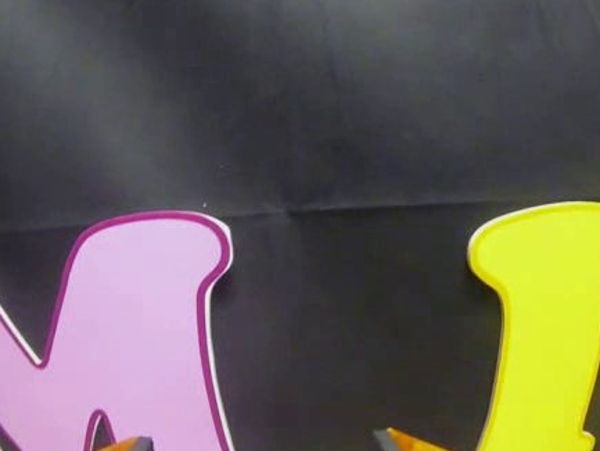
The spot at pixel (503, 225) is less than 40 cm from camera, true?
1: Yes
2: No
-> 1
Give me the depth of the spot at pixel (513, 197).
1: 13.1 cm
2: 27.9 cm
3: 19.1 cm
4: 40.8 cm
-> 2
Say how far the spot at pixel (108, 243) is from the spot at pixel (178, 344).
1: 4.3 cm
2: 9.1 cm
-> 2
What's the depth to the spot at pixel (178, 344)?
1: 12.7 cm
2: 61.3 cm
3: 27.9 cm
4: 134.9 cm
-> 3
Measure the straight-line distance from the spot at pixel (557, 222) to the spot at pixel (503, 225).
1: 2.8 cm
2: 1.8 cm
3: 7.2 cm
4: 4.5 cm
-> 4
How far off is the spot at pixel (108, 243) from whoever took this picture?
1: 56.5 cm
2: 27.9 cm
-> 2
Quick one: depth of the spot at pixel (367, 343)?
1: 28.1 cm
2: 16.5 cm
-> 1
